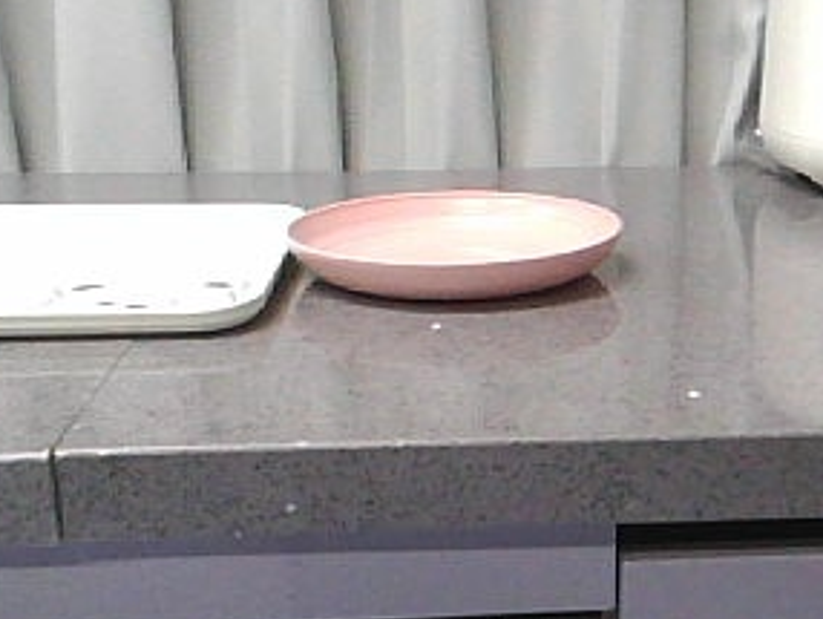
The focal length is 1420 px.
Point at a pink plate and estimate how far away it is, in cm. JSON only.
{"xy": [450, 243], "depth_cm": 88.8}
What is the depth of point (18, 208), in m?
0.966
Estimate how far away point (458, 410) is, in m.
0.617
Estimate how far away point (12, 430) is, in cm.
59.2
